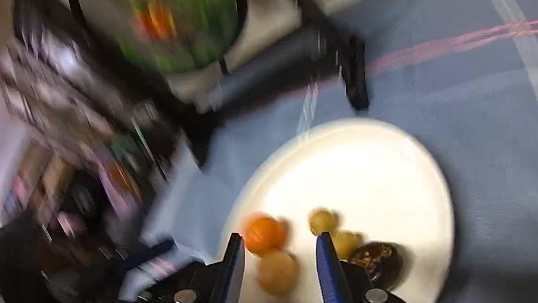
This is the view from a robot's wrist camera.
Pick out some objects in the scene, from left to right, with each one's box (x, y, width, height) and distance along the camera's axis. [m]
- orange fruit: [242, 214, 45, 42], 0.297 m
- yellow fruit: [256, 250, 43, 46], 0.267 m
- yellow fruit: [308, 208, 30, 28], 0.269 m
- yellow fruit: [331, 231, 30, 29], 0.238 m
- dark brown fruit: [349, 242, 55, 48], 0.201 m

